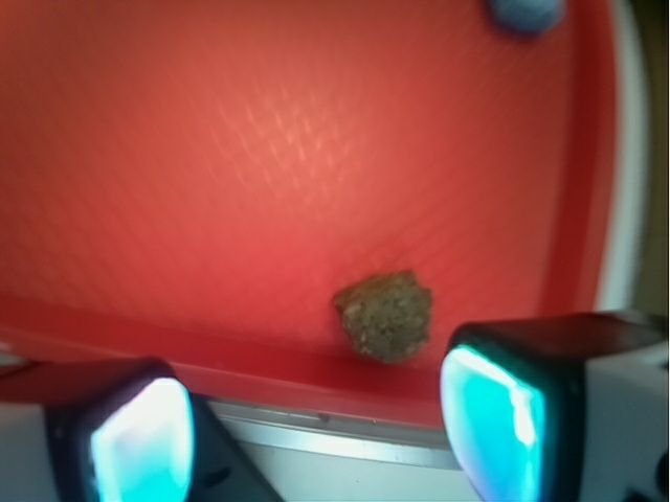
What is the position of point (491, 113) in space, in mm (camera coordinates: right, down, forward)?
(75, -62, 146)

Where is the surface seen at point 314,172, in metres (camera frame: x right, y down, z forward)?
(-0.001, -0.034, 0.140)

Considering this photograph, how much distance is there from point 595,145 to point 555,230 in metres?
0.040

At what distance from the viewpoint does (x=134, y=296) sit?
5.33 inches

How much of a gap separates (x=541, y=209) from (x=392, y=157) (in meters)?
0.072

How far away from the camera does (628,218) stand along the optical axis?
0.524 feet

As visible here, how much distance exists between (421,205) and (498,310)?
2.27 inches

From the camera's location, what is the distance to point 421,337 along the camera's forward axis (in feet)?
0.410

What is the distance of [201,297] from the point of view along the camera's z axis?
0.452ft

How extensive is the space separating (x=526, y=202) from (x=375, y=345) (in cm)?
9.6

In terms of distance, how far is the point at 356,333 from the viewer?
113 millimetres

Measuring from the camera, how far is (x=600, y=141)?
0.137 metres

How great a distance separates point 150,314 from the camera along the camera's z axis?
0.136 meters

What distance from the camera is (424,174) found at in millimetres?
144

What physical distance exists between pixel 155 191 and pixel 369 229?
87 millimetres

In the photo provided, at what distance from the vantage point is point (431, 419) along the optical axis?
0.134 m

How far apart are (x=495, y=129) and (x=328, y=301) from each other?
10.4 centimetres

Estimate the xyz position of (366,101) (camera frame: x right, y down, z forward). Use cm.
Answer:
(2.0, -6.4, 14.1)
